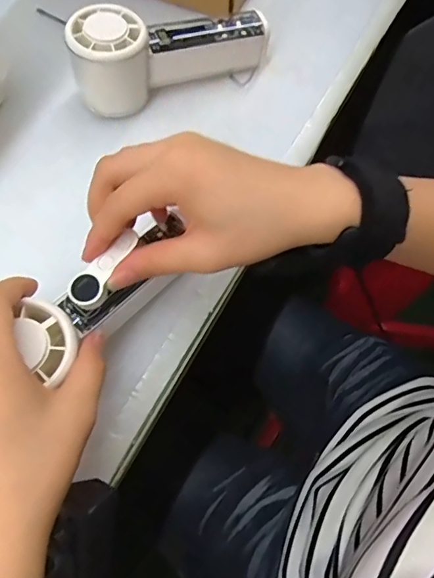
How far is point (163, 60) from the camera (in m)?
0.328
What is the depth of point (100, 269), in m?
0.246
